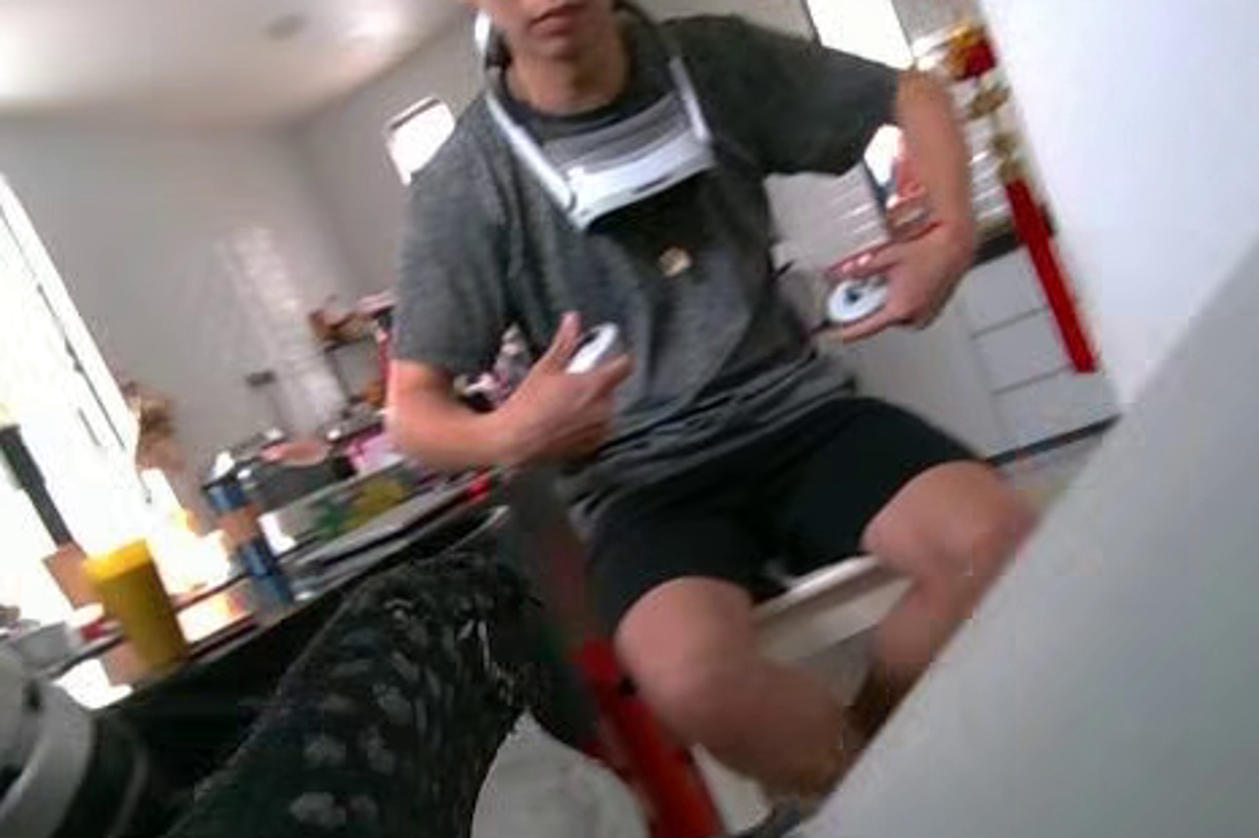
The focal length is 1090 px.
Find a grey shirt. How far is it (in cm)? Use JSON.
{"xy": [674, 268], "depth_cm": 106.6}
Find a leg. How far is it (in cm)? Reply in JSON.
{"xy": [763, 720], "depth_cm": 93.2}
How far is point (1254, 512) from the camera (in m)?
0.078
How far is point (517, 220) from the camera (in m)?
1.048
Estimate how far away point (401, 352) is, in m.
1.055
